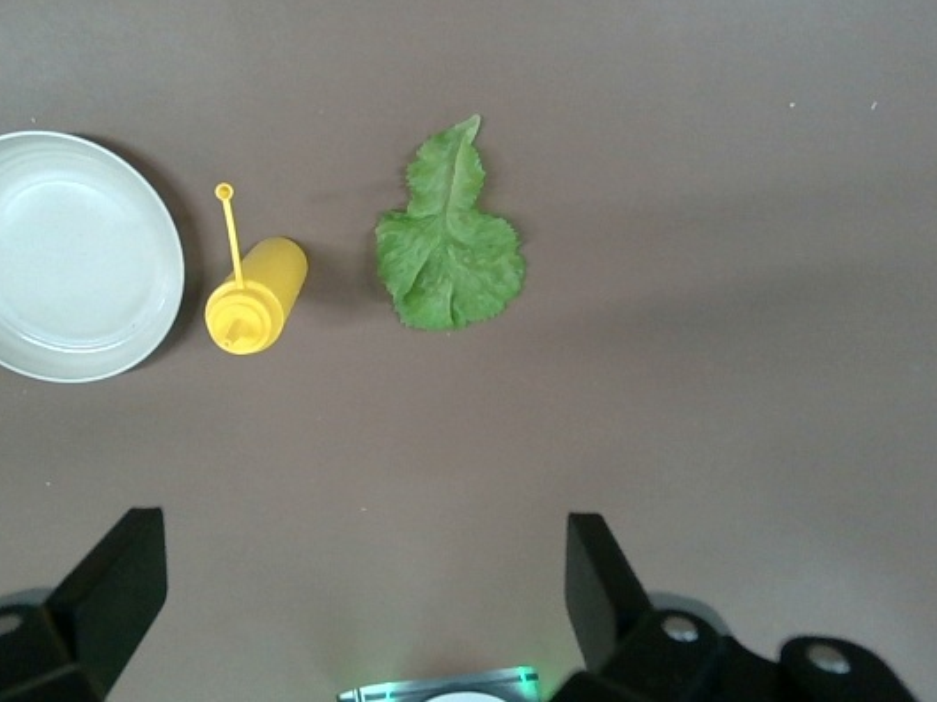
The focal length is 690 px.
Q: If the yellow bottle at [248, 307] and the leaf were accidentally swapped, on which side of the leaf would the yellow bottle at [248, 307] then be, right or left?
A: right
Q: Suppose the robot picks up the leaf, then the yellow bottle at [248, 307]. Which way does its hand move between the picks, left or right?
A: left
